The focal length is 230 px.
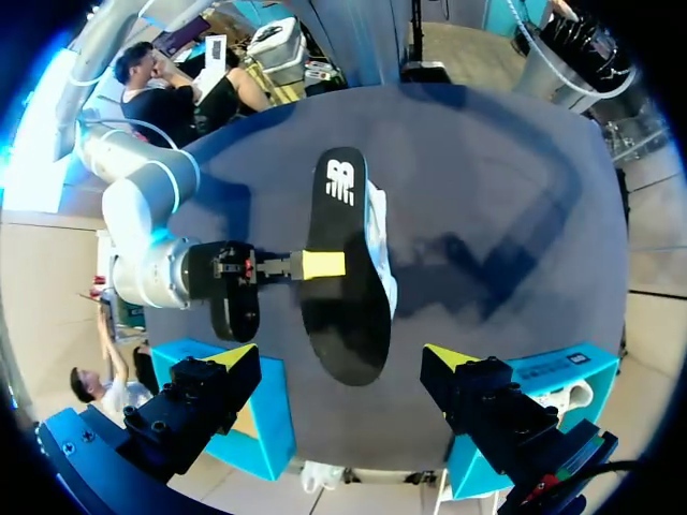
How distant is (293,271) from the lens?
20.7cm

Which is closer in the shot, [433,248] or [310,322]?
[310,322]

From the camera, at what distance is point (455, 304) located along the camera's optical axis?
1.260 ft

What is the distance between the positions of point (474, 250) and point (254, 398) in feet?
1.626

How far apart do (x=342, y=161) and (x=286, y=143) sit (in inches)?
12.79

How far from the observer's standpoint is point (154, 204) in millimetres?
218

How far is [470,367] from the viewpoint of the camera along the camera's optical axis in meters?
0.072

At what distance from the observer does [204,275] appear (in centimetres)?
21.0

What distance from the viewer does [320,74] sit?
0.887 metres

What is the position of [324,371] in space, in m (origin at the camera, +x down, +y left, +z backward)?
(0.233, 0.036, -0.444)

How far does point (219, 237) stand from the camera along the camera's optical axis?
520mm

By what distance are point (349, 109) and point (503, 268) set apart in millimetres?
477

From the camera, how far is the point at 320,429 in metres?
0.445

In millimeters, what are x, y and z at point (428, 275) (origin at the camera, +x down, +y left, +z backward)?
(23, -161, -398)

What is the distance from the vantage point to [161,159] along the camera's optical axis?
232mm

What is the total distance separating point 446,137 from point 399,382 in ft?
1.689

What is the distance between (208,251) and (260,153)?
15.26 inches

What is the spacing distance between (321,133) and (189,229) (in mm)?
456

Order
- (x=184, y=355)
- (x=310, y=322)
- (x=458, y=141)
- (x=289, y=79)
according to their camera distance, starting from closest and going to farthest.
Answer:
(x=310, y=322) → (x=458, y=141) → (x=184, y=355) → (x=289, y=79)

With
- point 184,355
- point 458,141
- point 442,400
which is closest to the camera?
point 442,400

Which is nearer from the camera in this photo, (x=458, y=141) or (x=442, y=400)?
(x=442, y=400)

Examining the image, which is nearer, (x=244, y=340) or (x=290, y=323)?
(x=244, y=340)

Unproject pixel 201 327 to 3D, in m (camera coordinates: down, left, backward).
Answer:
(0.185, 0.398, -0.536)
